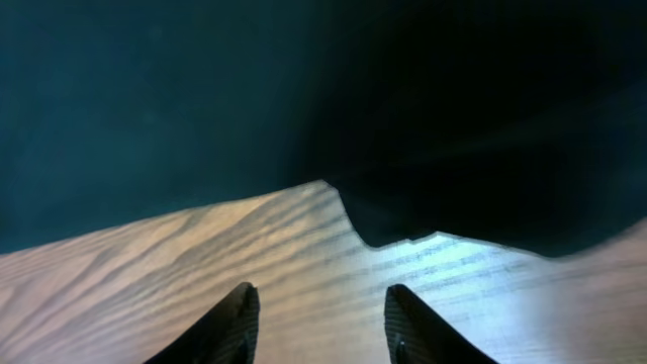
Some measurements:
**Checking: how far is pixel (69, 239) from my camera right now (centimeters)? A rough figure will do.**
It's 19 cm away.

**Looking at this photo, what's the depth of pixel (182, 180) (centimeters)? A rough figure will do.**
About 14 cm from the camera.

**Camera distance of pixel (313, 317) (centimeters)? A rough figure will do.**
Roughly 16 cm.

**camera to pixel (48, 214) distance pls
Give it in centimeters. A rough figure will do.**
That's 18 cm.

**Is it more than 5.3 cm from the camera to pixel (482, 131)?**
Yes.

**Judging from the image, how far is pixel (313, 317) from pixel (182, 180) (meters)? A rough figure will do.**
roughly 0.09 m

